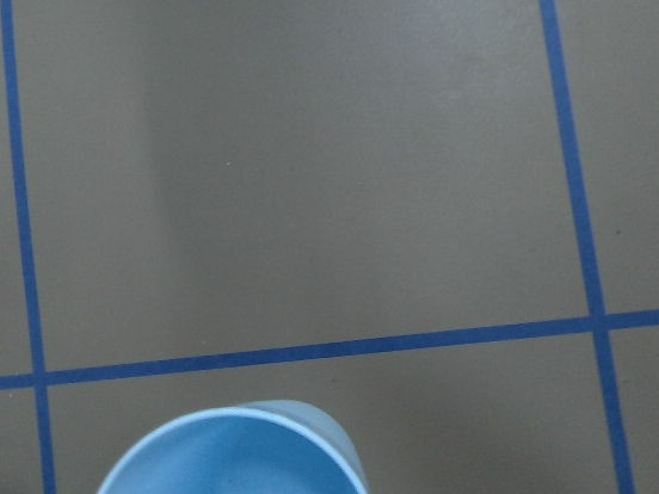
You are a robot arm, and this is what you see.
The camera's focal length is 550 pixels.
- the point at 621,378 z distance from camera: 35.3 cm
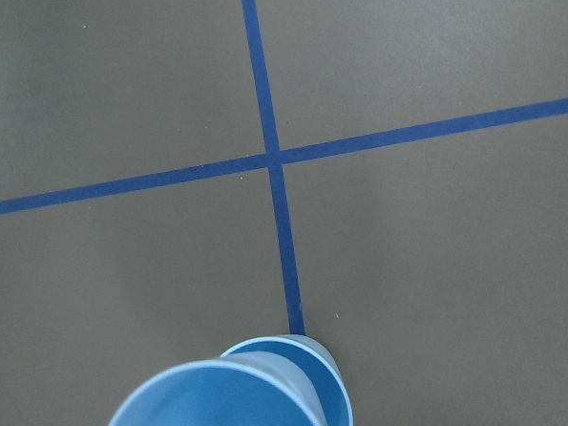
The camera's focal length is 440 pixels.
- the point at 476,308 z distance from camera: 27.7 cm
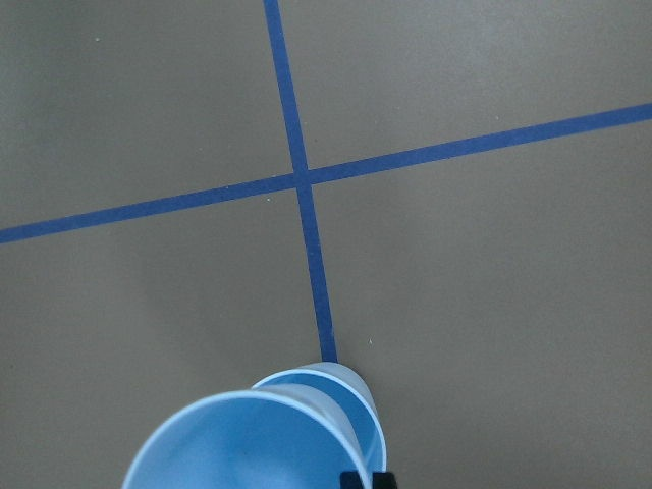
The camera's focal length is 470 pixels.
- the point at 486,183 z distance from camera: 29.5 cm
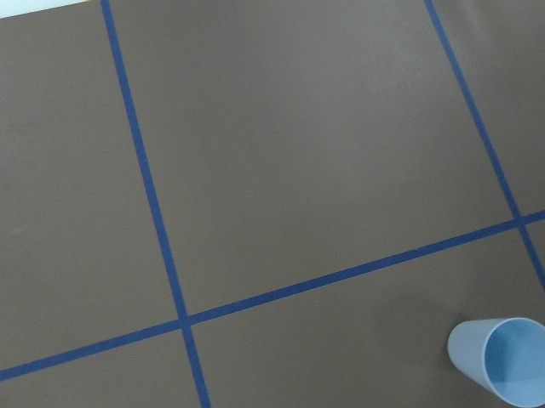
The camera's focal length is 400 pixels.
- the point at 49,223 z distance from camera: 41.6 cm
